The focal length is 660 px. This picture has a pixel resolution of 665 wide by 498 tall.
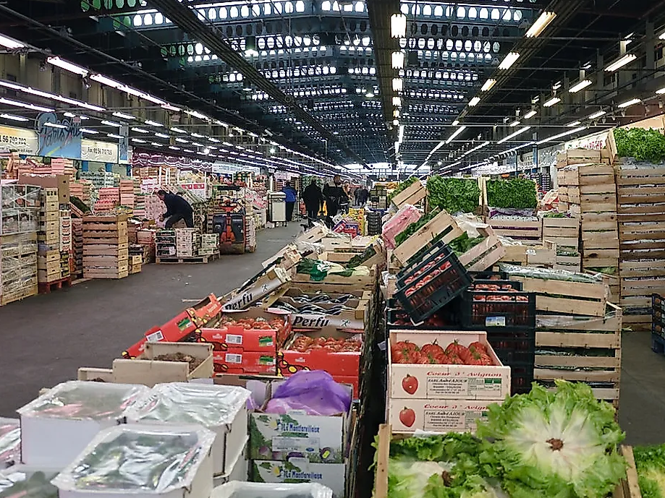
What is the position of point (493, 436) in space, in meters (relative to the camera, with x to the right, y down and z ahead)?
(0.57, 0.67, 2.39)

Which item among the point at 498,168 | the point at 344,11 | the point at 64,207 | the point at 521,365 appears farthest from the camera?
the point at 498,168

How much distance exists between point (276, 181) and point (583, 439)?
175 feet

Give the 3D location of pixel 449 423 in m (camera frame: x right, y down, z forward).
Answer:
(0.63, 0.95, 3.62)

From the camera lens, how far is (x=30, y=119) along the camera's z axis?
25430 mm

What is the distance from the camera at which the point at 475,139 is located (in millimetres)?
42365

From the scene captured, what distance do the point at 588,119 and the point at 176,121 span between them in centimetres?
1837

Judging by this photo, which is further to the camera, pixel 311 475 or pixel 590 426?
pixel 311 475

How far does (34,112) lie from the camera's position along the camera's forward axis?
962 inches

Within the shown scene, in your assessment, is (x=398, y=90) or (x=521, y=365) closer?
(x=521, y=365)

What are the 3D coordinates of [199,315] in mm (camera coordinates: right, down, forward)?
(-1040, 520, 5124)

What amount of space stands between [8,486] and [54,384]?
4596 mm

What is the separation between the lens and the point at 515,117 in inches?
1225

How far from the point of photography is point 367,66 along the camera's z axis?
22.3m

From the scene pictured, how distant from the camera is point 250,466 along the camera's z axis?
2.95 m

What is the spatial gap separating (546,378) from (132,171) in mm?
31538

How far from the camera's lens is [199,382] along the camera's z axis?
3.22 metres

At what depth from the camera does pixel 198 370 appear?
360 centimetres

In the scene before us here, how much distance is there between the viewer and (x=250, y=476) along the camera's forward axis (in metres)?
2.96

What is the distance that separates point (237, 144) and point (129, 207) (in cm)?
1787

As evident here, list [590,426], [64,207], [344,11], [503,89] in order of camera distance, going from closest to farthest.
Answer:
[590,426] → [64,207] → [344,11] → [503,89]

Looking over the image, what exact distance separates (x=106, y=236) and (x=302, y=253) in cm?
774

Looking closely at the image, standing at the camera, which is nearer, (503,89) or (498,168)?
(503,89)
